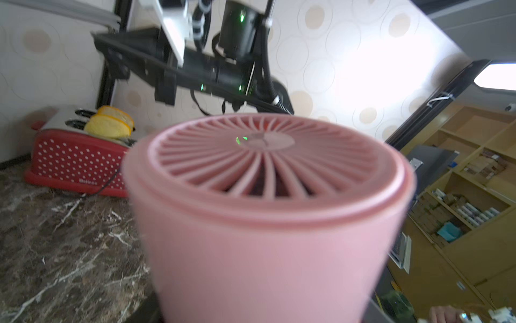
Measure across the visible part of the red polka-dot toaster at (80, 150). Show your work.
Actual size ≈ 23.2 cm
Edges: (74, 190), (87, 110)
Size in pixels = √((87 - 74)² + (190 - 110)²) = 81 px
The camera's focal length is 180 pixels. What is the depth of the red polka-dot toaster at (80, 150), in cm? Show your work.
Depth = focal length × actual size / size in pixels = 180 × 23.2 / 81 = 51.6 cm
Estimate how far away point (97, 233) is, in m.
0.52
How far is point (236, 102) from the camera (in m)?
0.31
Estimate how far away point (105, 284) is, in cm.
45.0
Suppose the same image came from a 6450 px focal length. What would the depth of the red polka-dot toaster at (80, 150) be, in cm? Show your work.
Depth = focal length × actual size / size in pixels = 6450 × 23.2 / 81 = 1847.4 cm
